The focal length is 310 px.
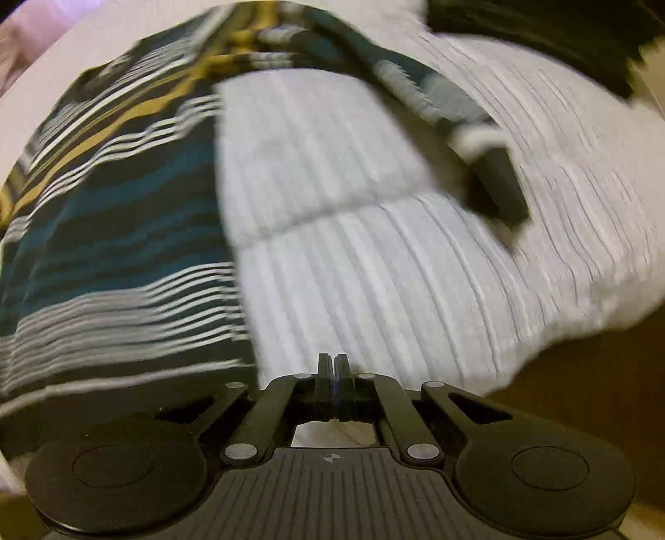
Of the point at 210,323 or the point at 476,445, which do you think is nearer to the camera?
the point at 476,445

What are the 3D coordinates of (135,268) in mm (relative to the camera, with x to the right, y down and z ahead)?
(-174, -18, 246)

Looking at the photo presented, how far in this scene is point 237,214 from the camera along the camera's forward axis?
0.810ft

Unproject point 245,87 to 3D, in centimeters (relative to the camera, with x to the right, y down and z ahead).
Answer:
(-8.9, -22.0, 28.2)

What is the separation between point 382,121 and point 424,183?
2.86 inches

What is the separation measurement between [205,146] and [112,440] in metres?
0.288

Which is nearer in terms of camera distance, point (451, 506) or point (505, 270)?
point (451, 506)

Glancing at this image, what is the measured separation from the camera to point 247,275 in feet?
0.767

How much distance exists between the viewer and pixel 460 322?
0.691 feet

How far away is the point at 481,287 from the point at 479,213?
0.202 ft

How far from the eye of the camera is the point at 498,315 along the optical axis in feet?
0.682

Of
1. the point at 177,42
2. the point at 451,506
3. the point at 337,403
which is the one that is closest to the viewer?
the point at 451,506

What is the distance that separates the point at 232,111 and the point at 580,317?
384 mm

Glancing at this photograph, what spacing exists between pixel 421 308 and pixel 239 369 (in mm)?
140

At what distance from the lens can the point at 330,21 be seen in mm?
268

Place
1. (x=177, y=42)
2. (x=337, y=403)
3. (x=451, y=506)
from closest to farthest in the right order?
(x=451, y=506) → (x=337, y=403) → (x=177, y=42)

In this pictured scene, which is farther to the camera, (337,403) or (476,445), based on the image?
(337,403)

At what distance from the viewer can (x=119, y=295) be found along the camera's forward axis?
241mm

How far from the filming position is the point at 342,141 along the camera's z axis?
0.251m

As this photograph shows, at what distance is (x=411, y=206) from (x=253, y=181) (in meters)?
0.133

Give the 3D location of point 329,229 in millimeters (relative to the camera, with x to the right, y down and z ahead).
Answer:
(2, -44, 235)

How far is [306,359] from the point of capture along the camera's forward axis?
215 millimetres

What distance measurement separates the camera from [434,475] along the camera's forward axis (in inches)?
1.91
